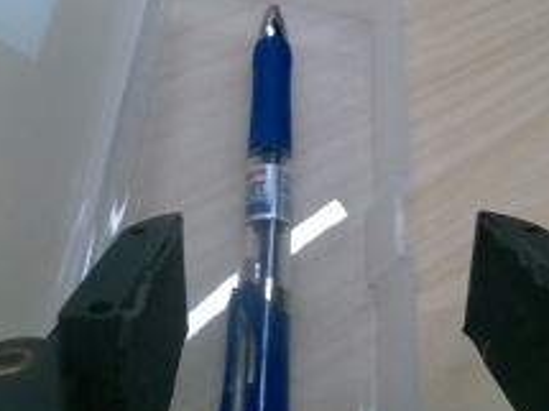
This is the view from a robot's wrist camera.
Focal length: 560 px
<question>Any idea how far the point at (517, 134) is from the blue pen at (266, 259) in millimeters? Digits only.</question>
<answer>98</answer>
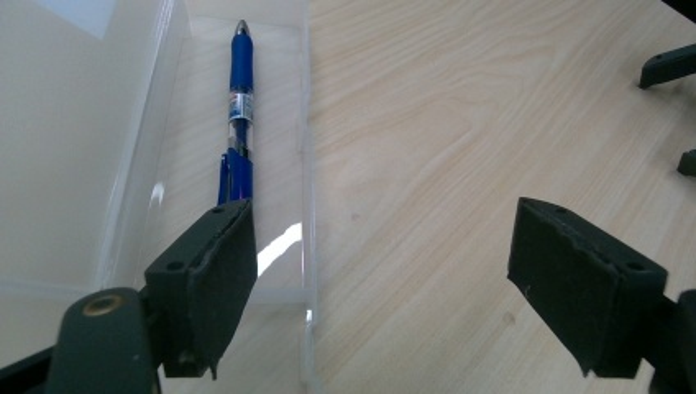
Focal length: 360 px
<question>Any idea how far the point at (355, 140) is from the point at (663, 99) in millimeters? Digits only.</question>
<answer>260</answer>
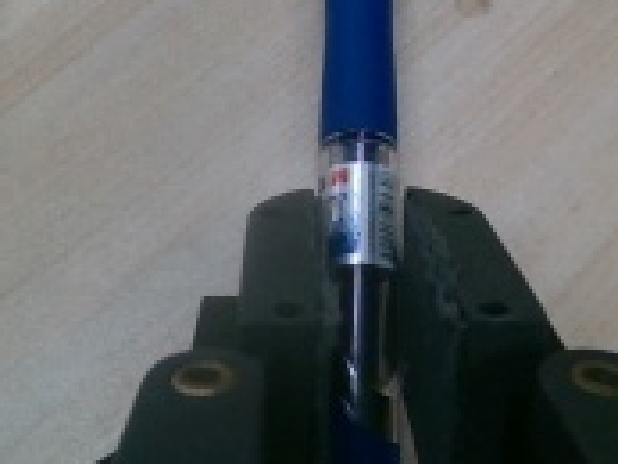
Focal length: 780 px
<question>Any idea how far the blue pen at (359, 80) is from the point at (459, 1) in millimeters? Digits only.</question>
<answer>41</answer>
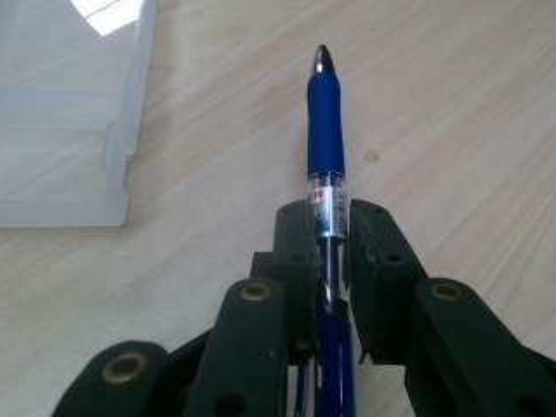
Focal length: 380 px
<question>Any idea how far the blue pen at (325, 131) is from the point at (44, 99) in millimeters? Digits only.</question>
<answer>116</answer>
